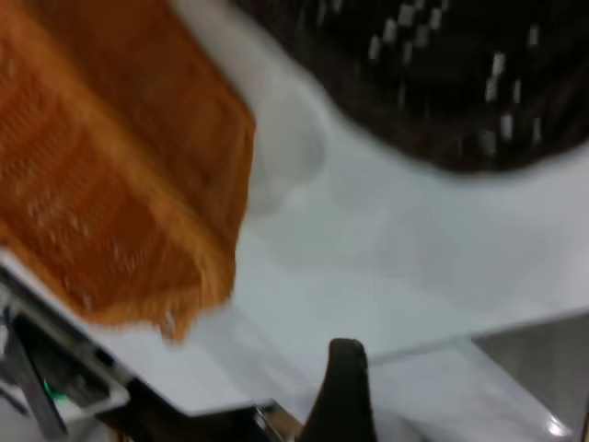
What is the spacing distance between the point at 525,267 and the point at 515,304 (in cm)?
3.0

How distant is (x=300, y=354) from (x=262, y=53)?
0.286 m

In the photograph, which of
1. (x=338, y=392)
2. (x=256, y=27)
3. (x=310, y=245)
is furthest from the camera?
(x=310, y=245)

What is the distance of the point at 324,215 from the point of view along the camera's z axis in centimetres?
33.2

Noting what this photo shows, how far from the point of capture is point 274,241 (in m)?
0.379

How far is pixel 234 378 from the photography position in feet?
1.984

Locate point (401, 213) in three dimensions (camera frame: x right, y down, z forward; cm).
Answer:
(5.9, -0.7, 29.6)

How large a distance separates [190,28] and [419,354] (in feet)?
0.830

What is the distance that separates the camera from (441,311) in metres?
0.337

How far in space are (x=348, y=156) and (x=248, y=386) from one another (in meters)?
0.379

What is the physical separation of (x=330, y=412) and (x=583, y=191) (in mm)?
185

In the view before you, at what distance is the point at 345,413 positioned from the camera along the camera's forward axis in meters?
0.095

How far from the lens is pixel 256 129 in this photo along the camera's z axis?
0.309 m

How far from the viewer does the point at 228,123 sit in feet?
0.905

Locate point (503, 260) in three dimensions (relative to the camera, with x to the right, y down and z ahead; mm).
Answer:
(107, 17, 282)

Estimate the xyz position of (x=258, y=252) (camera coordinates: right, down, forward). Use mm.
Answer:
(-22, 19, 399)

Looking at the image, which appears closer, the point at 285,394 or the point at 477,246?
the point at 477,246

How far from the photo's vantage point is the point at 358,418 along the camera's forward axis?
0.093 metres

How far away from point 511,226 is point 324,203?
104 millimetres

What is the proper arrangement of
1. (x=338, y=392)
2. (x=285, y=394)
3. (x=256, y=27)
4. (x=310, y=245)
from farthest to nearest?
(x=285, y=394), (x=310, y=245), (x=256, y=27), (x=338, y=392)

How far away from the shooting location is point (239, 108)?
0.293 metres

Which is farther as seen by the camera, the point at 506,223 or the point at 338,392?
the point at 506,223

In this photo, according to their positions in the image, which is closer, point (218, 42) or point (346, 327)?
point (218, 42)
